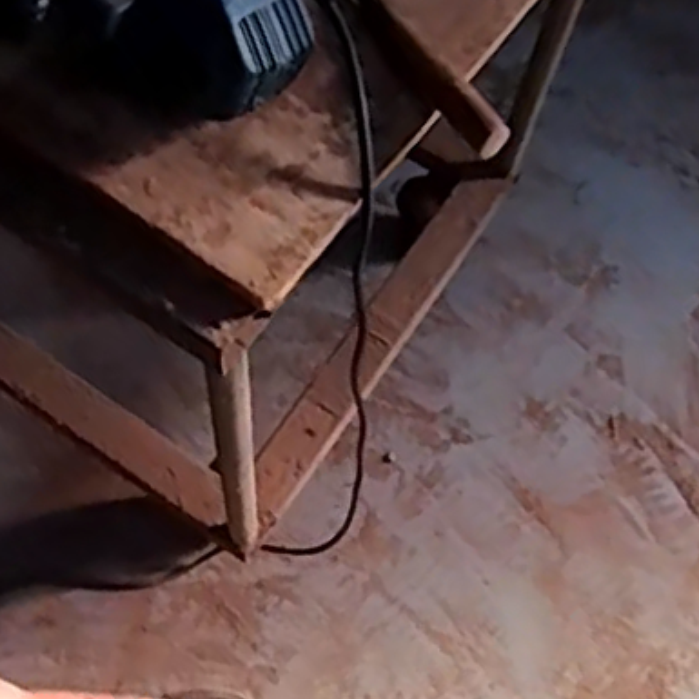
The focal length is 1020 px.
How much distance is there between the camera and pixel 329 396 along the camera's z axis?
3.935 feet

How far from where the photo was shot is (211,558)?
1285mm

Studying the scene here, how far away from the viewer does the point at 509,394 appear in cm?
140.8

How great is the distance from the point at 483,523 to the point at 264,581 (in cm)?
29.4

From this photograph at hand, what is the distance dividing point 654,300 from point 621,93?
0.34m

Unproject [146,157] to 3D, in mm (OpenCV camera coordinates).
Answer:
(-139, -132, 686)

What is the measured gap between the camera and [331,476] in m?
1.30

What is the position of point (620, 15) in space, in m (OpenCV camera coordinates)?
(0.428, -0.531, 1.638)

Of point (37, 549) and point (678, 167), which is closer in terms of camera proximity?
point (37, 549)

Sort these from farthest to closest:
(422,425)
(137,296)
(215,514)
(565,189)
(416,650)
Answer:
(565,189) → (422,425) → (416,650) → (215,514) → (137,296)

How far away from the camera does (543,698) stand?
1.24 m

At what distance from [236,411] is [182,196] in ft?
0.60

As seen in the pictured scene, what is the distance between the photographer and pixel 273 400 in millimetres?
1372

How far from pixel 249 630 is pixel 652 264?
2.544 ft

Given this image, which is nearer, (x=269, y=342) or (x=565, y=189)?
(x=269, y=342)

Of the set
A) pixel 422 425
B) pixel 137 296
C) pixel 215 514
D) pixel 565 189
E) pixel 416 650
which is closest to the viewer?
pixel 137 296

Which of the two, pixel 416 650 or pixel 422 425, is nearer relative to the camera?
pixel 416 650

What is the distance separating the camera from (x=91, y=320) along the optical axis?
4.733 ft

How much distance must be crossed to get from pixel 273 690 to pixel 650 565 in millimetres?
499

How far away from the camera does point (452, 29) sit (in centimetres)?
74.8

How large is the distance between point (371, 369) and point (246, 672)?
1.323 feet

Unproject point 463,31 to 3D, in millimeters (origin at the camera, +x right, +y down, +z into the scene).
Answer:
(84, -234, 751)

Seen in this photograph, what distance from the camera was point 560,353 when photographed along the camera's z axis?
56.37 inches
